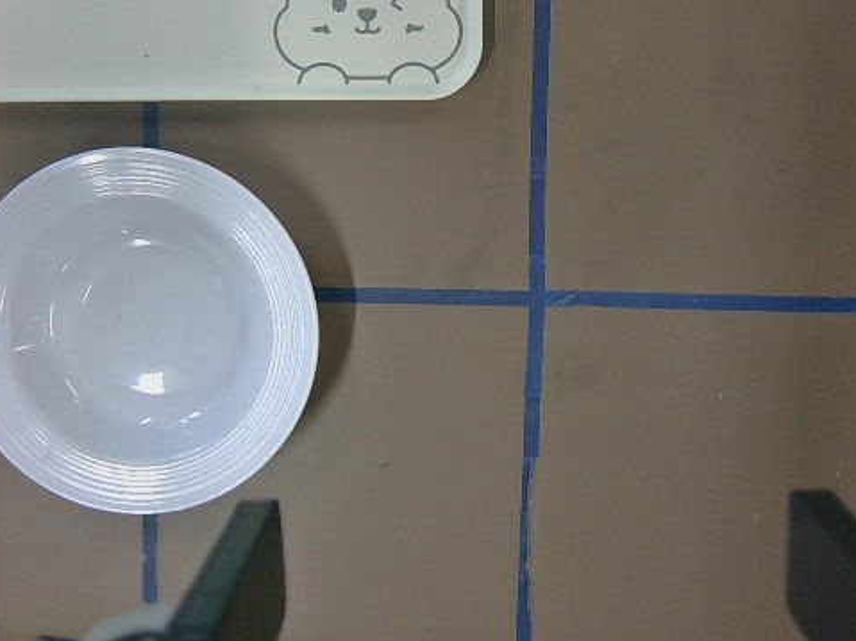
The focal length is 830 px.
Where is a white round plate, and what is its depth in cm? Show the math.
Location: (136, 311)
Edges: (134, 149), (134, 511)
Size in the image = 511 - 149 = 362 px
True size ≈ 22.1 cm
Depth = focal length × true size / size in the image = 830 × 22.1 / 362 = 50.7 cm
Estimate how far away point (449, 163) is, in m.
0.519
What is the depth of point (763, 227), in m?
0.517
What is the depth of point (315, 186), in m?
0.522
